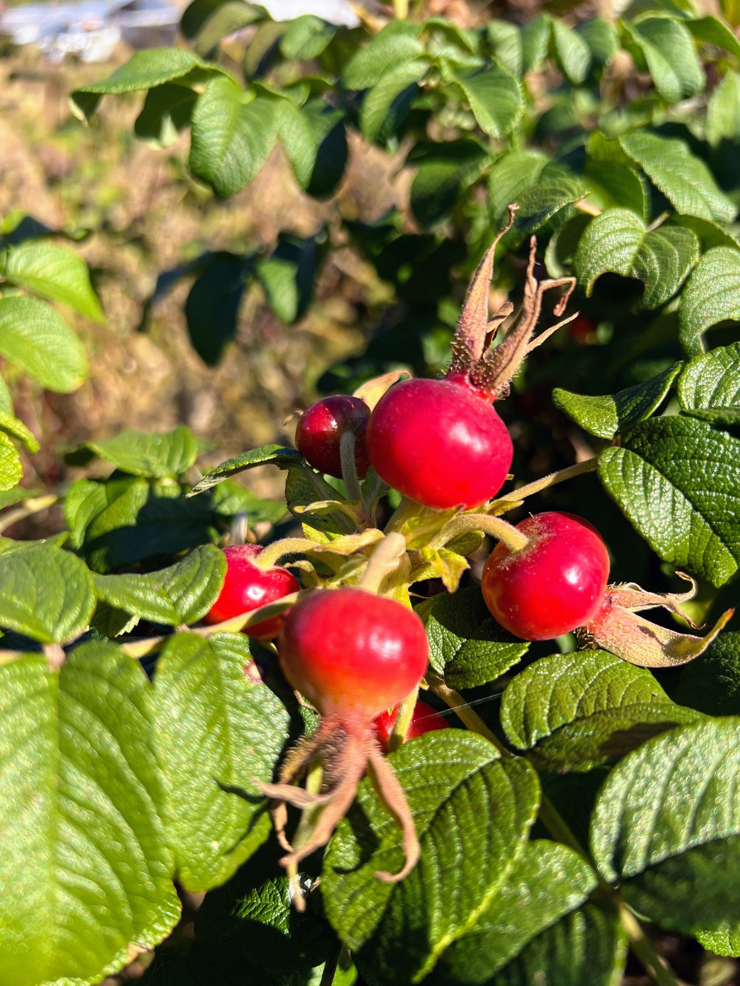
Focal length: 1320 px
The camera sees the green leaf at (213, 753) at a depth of 9 inches.
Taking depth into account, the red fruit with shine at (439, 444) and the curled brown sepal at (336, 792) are 2 inches apart.
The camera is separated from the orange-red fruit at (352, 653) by 8 inches.
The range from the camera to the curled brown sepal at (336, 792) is 8 inches.
